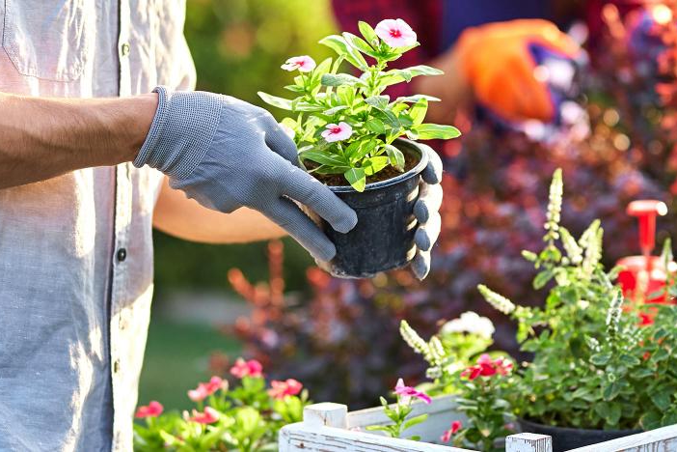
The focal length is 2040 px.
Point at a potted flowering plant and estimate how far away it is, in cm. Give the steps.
Pixel: (365, 139)
Opposite edges: (362, 22), (375, 272)
Span in the image = √((375 − 362)² + (272 − 22)²) = 250 px
True span ≈ 19.5 cm
Depth = focal length × true span / span in the image = 2040 × 19.5 / 250 = 159.1 cm
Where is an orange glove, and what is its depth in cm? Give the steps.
Pixel: (513, 66)
Opposite edges: (460, 38), (555, 100)
Span in the image = √((555 − 460)² + (100 − 38)²) = 113 px
True span ≈ 14.4 cm
Depth = focal length × true span / span in the image = 2040 × 14.4 / 113 = 260.0 cm
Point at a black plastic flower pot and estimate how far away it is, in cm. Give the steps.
Pixel: (378, 221)
Opposite edges: (344, 277), (424, 145)
Span in the image = √((424 − 344)² + (277 − 145)²) = 154 px
True span ≈ 11.9 cm
Depth = focal length × true span / span in the image = 2040 × 11.9 / 154 = 157.6 cm
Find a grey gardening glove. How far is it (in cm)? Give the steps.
Pixel: (239, 164)
Opposite edges: (156, 114), (344, 231)
Span in the image = √((344 − 156)² + (231 − 114)²) = 221 px
True span ≈ 16.5 cm
Depth = focal length × true span / span in the image = 2040 × 16.5 / 221 = 152.3 cm
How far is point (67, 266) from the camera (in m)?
1.565
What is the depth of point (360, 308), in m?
2.561
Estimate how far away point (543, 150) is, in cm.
265.3
